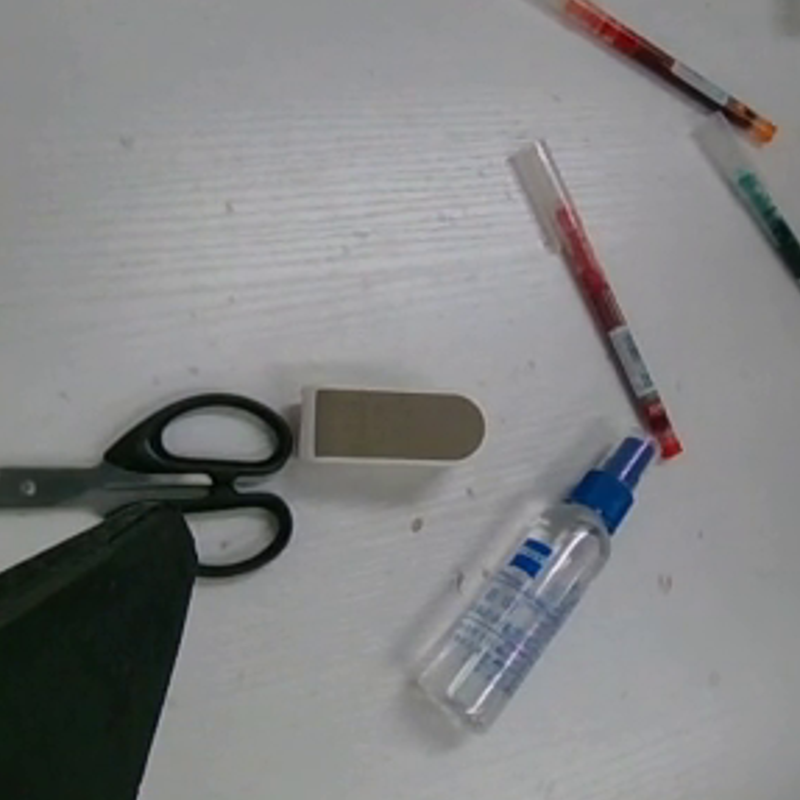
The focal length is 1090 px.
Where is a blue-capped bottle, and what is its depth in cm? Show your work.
Pixel: (489, 650)
Edge pixels: (444, 710), (650, 446)
Apparent size = √((650 − 444)² + (710 − 446)²) = 335 px
True size ≈ 12.8 cm
Distance from the camera = focal length × true size ÷ apparent size = 1090 × 12.8 ÷ 335 = 41.6 cm
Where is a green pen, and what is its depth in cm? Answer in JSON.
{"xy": [720, 140], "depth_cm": 48.9}
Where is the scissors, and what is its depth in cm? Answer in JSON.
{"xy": [137, 475], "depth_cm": 37.1}
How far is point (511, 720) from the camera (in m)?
0.418
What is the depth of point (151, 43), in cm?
39.4
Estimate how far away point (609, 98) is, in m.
0.469
